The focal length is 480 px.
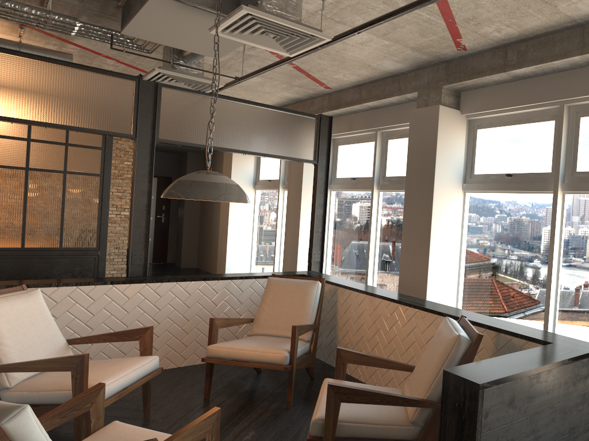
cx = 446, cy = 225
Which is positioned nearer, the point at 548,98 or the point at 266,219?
the point at 548,98

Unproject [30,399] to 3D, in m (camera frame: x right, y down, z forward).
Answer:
(-2.38, 1.00, 2.74)

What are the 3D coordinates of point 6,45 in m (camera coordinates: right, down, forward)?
(-4.19, -1.71, 4.55)

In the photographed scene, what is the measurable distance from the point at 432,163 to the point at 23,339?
3.37 metres

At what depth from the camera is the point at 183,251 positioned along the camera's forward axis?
1089 cm

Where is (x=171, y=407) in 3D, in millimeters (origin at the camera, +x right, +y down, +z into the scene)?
(-2040, 1358, 3563)

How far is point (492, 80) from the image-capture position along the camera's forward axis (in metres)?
4.51

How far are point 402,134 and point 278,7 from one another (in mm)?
2887

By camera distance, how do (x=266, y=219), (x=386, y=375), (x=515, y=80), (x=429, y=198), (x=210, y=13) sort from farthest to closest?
(x=266, y=219) > (x=429, y=198) > (x=515, y=80) > (x=386, y=375) > (x=210, y=13)

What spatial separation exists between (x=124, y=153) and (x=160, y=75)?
515cm

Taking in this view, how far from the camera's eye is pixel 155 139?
4.81 meters

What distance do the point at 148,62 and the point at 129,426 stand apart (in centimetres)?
468

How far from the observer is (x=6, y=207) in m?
4.89

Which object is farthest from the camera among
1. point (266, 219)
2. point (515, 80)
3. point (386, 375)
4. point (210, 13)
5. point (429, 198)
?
point (266, 219)

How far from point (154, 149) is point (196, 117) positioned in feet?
1.82

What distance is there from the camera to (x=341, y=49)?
15.1 feet

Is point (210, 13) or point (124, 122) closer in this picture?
point (210, 13)

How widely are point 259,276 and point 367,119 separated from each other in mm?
2501

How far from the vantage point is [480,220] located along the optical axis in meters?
4.99

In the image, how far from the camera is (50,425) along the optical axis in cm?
206

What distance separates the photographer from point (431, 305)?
12.8 ft

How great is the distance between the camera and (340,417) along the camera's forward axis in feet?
8.47

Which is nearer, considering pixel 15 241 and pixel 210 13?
pixel 210 13
